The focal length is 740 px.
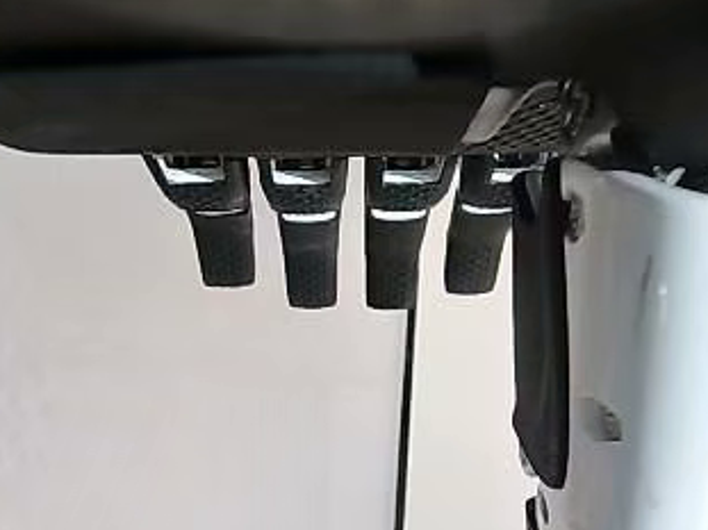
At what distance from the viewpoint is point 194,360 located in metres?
1.028

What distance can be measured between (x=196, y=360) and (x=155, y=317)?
0.339 ft

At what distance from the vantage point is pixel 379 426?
1489 mm

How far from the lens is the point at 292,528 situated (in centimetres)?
121.8

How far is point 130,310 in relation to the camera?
0.928m

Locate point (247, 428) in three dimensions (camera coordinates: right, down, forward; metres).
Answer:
(-0.167, 0.257, 1.124)

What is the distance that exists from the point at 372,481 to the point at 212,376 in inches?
21.40

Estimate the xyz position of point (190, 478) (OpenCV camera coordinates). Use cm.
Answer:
(-23.2, 30.4, 101.4)

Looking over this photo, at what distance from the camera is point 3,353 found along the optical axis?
778 mm

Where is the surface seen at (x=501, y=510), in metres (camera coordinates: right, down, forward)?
(0.311, 0.518, 1.494)

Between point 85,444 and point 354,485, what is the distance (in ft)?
2.163

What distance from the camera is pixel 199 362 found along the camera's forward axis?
1.033 m

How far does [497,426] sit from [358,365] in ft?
1.077

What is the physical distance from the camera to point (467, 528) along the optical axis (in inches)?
59.74

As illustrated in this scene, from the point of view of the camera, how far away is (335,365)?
1.343 m

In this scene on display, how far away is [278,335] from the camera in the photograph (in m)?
1.196
